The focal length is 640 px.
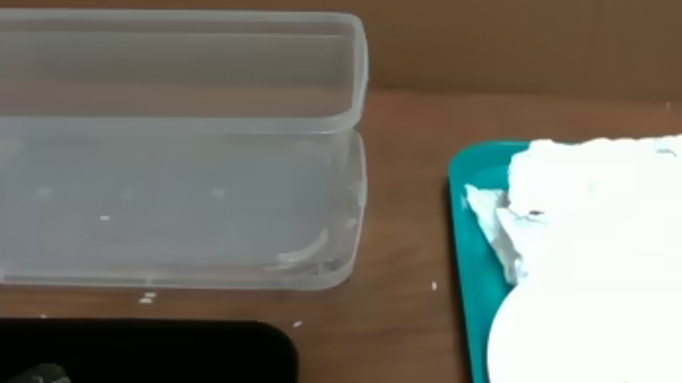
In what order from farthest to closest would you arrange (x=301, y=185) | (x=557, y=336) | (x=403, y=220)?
(x=403, y=220) → (x=301, y=185) → (x=557, y=336)

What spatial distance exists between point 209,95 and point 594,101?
0.352 metres

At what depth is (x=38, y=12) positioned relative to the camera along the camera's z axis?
47.8cm

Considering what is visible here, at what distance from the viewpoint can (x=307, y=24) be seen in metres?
0.463

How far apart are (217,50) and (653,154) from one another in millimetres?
318

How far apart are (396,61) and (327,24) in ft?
0.518

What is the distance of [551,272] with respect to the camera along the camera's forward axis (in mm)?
336

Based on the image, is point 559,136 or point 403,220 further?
point 559,136

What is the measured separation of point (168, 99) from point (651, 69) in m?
0.437

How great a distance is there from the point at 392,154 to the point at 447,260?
0.139 meters

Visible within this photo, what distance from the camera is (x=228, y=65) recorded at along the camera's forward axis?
48.9 cm

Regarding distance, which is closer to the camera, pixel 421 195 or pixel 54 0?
pixel 421 195

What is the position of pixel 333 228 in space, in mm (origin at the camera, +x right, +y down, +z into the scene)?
(-4, 21, 362)

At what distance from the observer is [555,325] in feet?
1.032

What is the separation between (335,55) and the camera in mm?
475

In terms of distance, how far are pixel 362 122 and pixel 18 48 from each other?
0.269 m

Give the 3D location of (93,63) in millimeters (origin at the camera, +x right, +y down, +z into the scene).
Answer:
(-186, -97, 492)

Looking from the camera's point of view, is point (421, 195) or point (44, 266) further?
point (421, 195)

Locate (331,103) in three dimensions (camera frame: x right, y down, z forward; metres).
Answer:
(-0.007, -0.069, 0.498)

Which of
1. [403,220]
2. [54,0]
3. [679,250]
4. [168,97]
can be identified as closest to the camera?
[679,250]

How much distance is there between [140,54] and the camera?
0.487 meters

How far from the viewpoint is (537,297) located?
1.056 ft

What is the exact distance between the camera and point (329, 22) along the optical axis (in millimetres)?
458
